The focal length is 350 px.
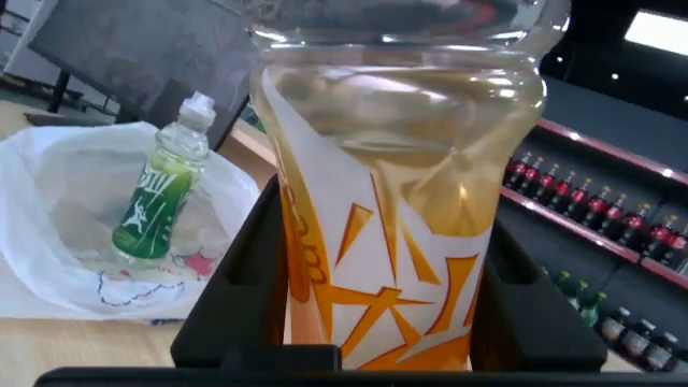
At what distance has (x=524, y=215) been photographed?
183.3cm

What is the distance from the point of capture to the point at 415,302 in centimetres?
8.0

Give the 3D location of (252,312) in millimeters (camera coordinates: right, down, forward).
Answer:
(-19, 24, 72)

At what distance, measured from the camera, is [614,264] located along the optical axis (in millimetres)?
1625

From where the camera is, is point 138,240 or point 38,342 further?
point 138,240

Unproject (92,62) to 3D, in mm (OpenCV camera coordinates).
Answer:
(-540, -286, 751)

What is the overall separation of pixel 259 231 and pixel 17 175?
1.421 ft

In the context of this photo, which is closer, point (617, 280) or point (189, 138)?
point (189, 138)

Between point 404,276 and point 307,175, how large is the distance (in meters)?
0.031

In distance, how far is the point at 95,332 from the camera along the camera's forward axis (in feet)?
1.096

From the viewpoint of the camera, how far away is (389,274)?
0.078m

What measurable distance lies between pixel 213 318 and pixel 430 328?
48 millimetres

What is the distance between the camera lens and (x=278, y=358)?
6.1 cm

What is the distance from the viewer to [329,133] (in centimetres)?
7.5

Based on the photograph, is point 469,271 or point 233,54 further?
point 233,54

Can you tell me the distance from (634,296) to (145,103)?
202.8 cm

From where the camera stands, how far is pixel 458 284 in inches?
3.11

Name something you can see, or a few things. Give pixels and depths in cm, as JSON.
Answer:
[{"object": "green bottle", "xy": [160, 194], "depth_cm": 43.0}, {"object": "bag", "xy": [65, 247], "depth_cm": 40.3}]
